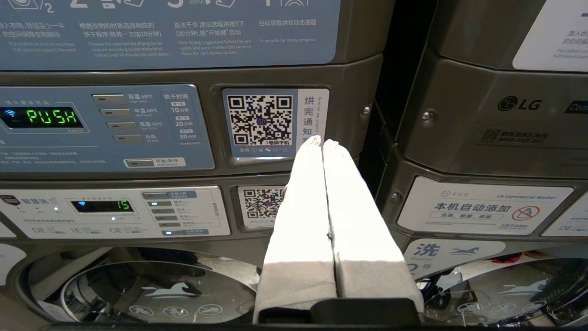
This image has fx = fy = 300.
(1) Estimate how far the spot at pixel (55,286) lies from the QR sticker at pixel (260,120) in the physical scene. Use inches.
Solution: 22.9 inches
(2) Could you check which is nearer to the camera, the QR sticker at pixel (260,120) or the spot at pixel (126,80)?
Solution: The spot at pixel (126,80)
(3) The spot at pixel (539,156) is how far from the spot at pixel (63,271)? Use inches.
Solution: 29.5 inches
(4) Find the depth of the spot at pixel (294,28). Use inches.
Solution: 9.3 inches
(5) How far away does the spot at pixel (537,262) sit from the point where this was shot? Use inches.
Solution: 21.6 inches
